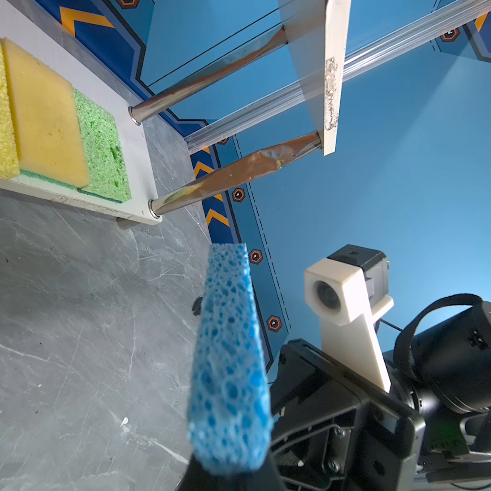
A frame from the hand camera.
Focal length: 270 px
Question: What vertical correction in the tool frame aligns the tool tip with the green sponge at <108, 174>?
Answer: 7 millimetres up.

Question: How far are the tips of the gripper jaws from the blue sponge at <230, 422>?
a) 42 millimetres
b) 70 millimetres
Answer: a

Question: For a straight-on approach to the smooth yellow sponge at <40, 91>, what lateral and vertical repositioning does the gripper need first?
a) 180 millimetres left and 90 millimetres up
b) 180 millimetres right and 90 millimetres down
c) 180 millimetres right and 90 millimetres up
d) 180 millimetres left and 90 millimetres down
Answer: a

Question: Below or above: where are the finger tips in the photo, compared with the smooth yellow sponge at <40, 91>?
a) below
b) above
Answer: a

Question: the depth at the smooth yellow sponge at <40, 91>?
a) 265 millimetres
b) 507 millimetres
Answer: a

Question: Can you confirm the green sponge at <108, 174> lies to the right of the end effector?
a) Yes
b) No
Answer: b

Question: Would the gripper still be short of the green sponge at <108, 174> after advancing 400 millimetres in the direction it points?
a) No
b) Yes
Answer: a

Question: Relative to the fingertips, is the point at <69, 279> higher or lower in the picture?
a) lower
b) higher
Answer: b

